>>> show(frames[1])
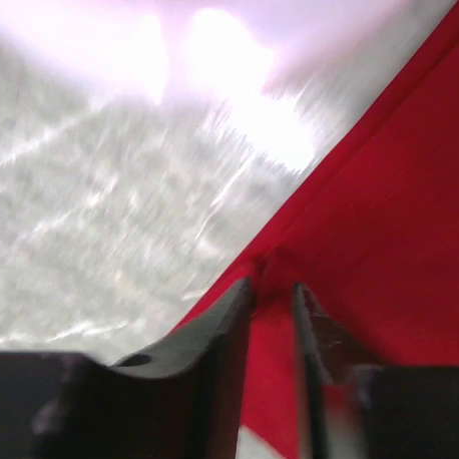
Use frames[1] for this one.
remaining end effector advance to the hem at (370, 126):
1.7 inches
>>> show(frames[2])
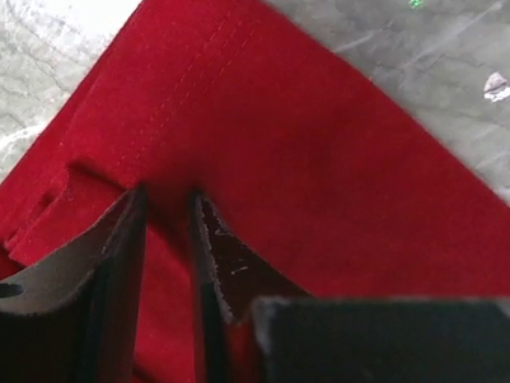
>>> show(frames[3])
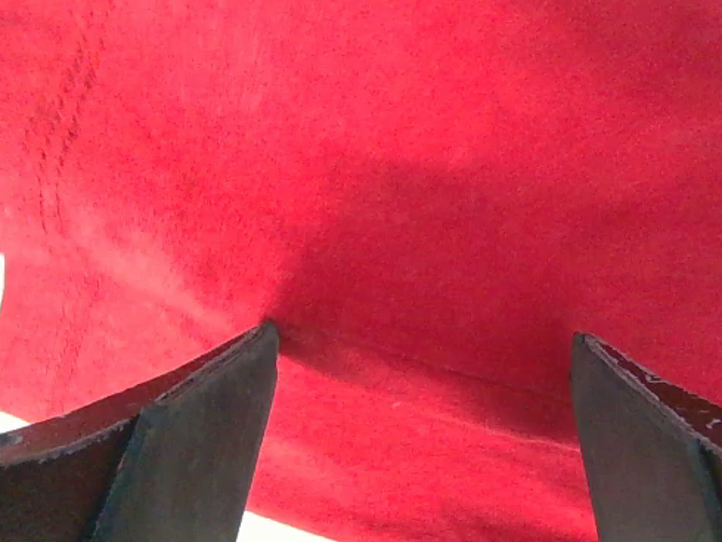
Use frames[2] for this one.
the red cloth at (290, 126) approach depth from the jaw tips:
0.3 inches
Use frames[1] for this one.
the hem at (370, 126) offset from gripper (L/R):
right by 1.4 inches
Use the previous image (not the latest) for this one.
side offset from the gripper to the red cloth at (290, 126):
right by 1.3 inches
